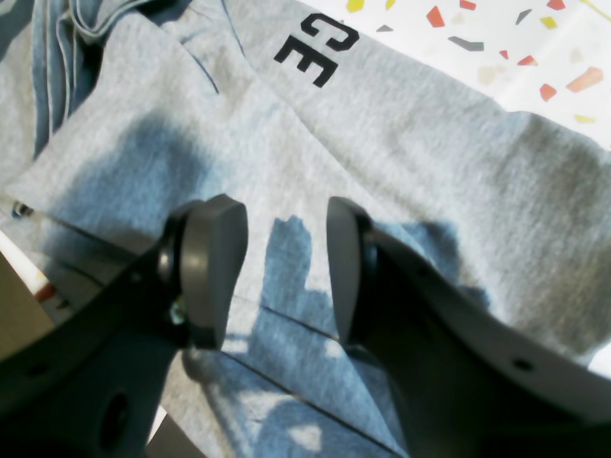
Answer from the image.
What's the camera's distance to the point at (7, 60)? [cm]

Approximately 22.5 centimetres

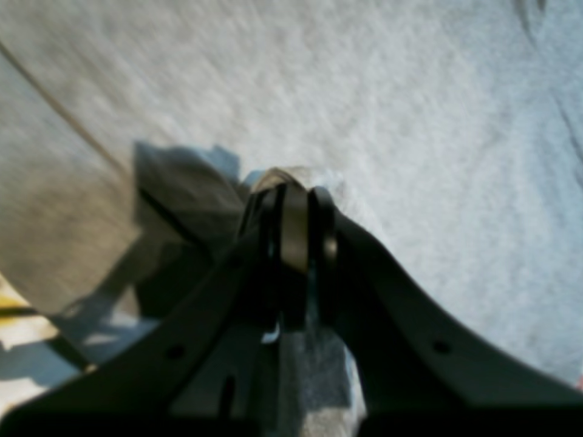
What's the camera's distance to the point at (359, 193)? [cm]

Approximately 18.4 centimetres

